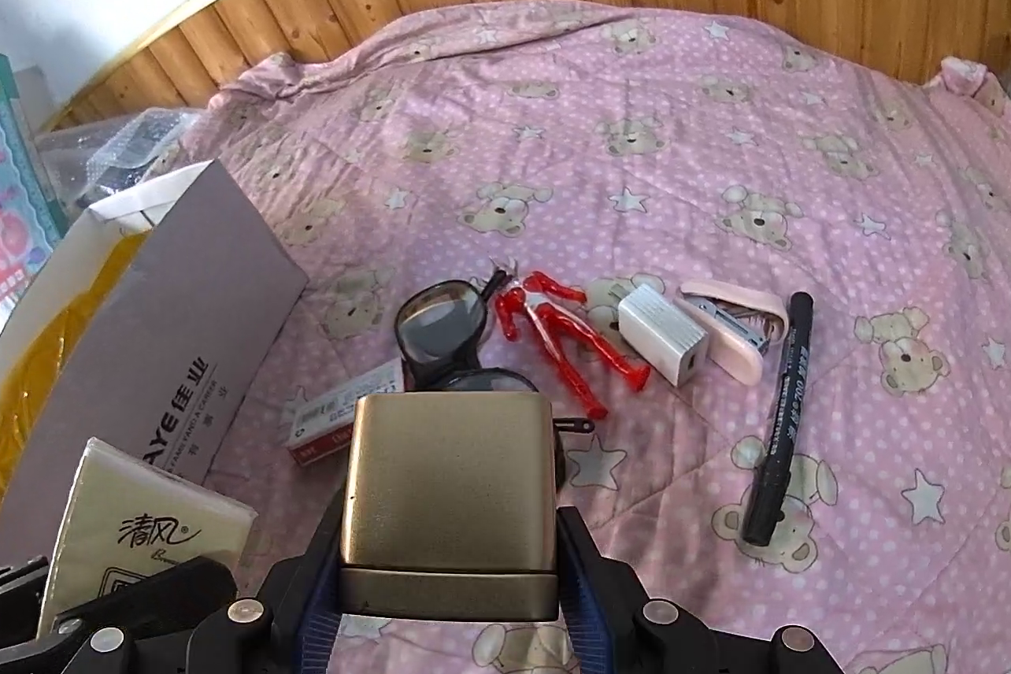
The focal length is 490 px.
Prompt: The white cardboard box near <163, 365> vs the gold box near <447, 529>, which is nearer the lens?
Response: It looks like the gold box is nearer.

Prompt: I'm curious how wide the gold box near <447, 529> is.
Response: About 4.6 cm across.

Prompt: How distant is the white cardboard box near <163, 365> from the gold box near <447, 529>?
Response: Around 22.5 cm, point to point.

